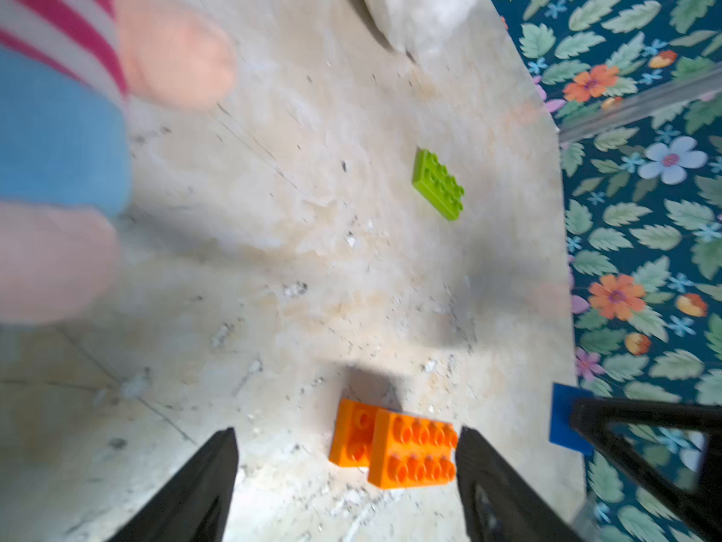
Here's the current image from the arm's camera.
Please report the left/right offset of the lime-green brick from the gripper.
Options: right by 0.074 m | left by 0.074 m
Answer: right by 0.074 m
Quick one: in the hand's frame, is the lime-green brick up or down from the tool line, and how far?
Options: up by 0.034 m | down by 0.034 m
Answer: up by 0.034 m
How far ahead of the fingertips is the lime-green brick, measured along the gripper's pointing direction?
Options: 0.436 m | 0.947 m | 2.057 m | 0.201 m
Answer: 0.201 m
